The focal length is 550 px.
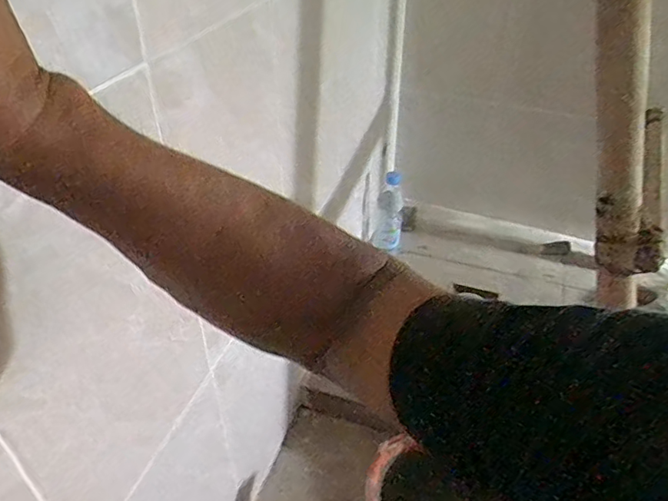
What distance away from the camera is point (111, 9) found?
0.421 m

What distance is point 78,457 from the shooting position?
1.602ft

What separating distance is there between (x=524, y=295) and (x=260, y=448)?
32.68 inches

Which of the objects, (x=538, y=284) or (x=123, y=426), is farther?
(x=538, y=284)

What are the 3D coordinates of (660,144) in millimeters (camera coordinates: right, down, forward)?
(704, -230, 1179)

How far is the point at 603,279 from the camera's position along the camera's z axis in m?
0.989

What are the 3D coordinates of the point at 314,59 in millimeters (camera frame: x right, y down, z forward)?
(-30, -295, 845)

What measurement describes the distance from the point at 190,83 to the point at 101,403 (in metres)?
0.314

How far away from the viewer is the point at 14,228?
14.47 inches

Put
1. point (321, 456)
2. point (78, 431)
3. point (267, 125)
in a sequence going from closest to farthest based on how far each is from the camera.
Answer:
point (78, 431) → point (267, 125) → point (321, 456)

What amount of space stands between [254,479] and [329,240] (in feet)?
2.367

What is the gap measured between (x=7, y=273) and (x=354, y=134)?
89.4 centimetres

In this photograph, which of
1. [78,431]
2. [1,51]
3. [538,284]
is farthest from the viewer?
[538,284]

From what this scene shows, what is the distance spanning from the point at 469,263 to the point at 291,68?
86.0cm

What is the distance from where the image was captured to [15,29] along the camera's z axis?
0.867 feet

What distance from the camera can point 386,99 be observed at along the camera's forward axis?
134.3cm

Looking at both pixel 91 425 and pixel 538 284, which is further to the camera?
pixel 538 284

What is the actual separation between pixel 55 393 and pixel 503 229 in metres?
1.254

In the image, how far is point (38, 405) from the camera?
0.428 meters

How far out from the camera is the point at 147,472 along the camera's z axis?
2.004 ft

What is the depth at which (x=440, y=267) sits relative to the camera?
144.9 cm

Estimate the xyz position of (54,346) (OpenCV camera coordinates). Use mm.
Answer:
(-221, 76, 433)

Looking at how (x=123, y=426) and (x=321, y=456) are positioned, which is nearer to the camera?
(x=123, y=426)
